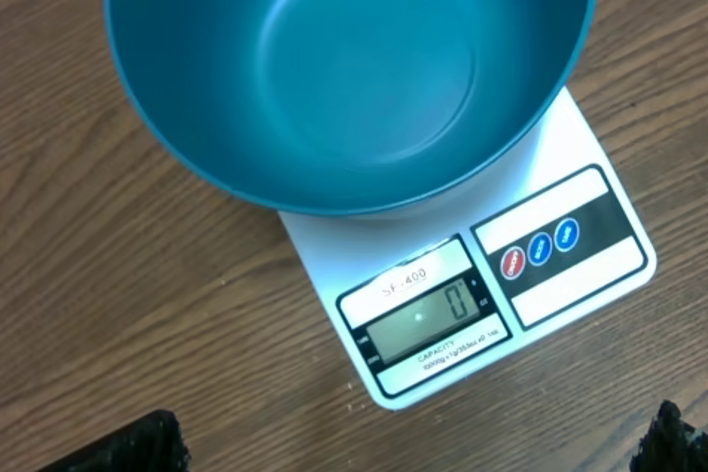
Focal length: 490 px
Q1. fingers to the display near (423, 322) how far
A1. 138 mm

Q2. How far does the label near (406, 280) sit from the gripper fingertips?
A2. 140 mm

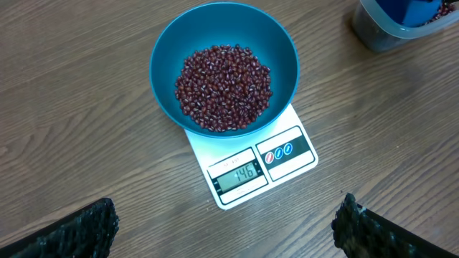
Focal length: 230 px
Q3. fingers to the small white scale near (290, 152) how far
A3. 243 mm

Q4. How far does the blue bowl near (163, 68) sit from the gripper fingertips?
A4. 236 mm

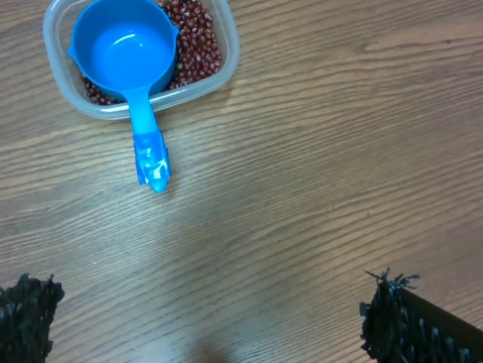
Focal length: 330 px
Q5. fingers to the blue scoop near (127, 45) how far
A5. 295 mm

